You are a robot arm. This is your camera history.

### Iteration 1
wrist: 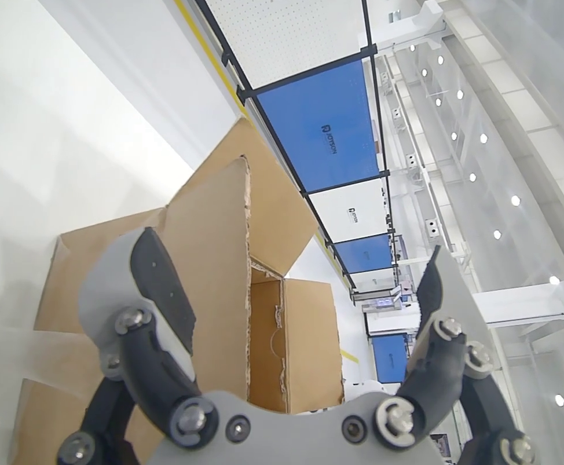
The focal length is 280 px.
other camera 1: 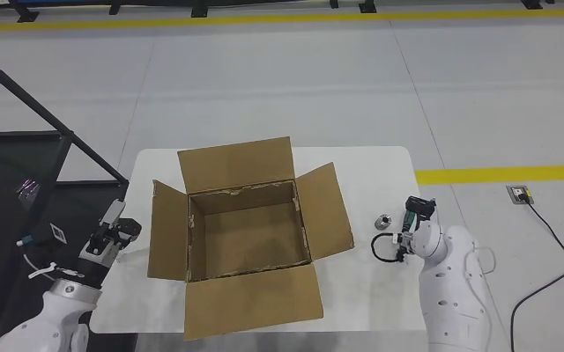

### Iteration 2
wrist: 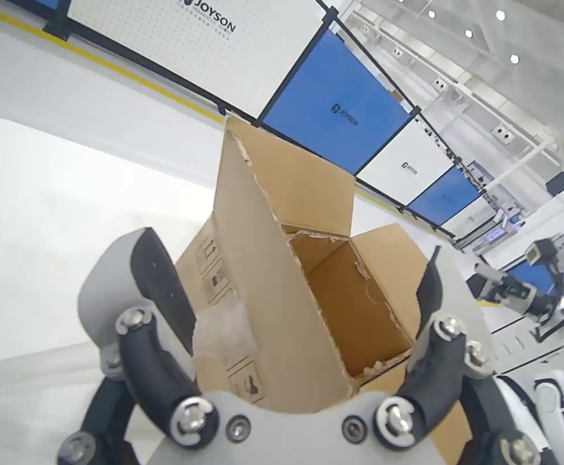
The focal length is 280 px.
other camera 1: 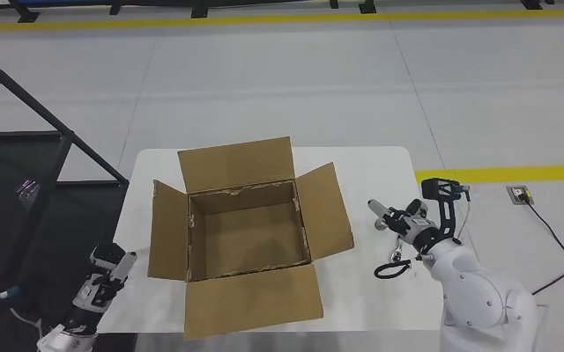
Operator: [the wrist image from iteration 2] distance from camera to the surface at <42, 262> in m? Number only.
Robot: 0.34
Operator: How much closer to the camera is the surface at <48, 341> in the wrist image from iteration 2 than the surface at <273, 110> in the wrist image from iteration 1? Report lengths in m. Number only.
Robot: 2.17
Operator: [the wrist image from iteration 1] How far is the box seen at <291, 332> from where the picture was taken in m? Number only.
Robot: 0.50
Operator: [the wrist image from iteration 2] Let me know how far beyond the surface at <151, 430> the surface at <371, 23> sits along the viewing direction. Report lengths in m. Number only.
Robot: 6.00
